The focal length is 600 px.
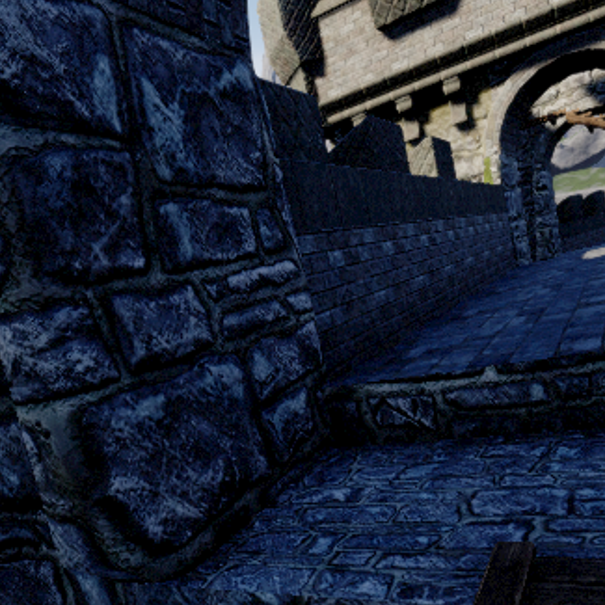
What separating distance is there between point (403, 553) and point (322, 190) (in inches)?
129

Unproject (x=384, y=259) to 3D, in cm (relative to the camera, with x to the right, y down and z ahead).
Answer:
(80, -37, 615)

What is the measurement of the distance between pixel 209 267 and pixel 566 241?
2141 centimetres

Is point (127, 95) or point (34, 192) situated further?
point (127, 95)

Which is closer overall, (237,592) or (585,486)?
(237,592)

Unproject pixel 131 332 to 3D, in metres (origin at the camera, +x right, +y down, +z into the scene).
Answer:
(-0.82, 0.16, 2.82)

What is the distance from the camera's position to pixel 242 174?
4.01 metres

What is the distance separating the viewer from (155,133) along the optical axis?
3.31 metres

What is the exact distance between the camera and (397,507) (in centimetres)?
308

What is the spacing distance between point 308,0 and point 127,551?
44.8 ft

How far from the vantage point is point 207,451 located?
311cm

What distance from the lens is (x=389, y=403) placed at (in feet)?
13.6

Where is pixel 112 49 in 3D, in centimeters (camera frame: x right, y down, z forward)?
(-94, -120, 316)

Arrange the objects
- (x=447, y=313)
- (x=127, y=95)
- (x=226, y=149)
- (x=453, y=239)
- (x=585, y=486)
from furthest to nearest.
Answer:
(x=453, y=239) → (x=447, y=313) → (x=226, y=149) → (x=127, y=95) → (x=585, y=486)

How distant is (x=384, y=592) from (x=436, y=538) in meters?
0.47

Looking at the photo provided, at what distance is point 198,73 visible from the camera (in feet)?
12.4

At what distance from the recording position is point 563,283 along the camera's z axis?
792cm

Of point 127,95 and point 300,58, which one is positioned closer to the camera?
point 127,95

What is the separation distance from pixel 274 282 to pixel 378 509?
1695 mm

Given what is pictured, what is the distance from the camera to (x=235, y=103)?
4098 mm

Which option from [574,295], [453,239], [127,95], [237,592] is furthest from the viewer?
[453,239]

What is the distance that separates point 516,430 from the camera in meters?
3.78

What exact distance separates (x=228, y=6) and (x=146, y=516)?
3244mm
